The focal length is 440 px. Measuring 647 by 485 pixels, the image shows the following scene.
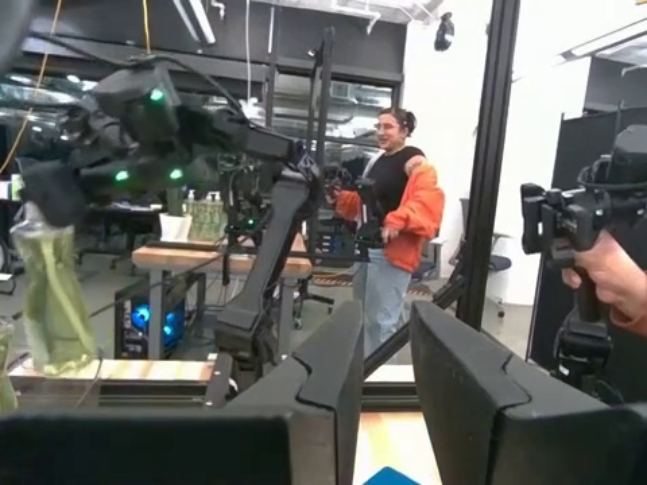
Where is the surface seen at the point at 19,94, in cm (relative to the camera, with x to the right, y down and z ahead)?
(-268.8, -130.8, 401.1)

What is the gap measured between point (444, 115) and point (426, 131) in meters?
0.22

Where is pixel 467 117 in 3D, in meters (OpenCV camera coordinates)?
(1.358, -1.177, 4.050)

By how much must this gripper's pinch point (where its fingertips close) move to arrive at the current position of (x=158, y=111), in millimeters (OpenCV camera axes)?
(-192, -160, 367)

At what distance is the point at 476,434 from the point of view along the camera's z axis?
64mm

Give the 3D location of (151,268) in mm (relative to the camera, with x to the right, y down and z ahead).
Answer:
(-760, 117, 1982)

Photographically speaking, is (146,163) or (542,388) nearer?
(542,388)

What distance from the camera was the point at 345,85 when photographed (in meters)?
4.55

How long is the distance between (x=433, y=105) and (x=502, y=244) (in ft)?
4.95

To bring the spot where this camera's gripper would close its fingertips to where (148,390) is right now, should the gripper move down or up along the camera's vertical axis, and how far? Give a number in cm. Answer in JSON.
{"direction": "down", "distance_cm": 21.6}

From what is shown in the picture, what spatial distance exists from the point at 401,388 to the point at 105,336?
2.79m

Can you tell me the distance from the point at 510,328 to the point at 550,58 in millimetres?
2221

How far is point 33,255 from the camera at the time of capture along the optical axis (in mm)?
467

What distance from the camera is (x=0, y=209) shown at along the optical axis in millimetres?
3926

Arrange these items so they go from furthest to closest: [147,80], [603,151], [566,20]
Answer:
[566,20]
[603,151]
[147,80]

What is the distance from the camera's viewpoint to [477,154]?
68.6 cm

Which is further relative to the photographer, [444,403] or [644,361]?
[644,361]

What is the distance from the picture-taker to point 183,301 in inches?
108.77

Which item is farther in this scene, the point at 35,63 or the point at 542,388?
the point at 35,63

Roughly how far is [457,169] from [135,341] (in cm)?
291.9

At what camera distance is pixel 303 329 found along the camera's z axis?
339.5cm

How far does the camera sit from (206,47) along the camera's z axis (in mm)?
4332

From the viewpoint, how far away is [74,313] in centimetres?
50.9

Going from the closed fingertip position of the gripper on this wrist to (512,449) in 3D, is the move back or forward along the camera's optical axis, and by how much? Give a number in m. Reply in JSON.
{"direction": "back", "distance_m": 0.056}

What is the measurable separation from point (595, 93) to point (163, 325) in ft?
12.83

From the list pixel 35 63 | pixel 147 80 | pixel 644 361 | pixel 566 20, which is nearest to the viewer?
pixel 147 80

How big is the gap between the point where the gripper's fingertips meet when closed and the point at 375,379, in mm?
724
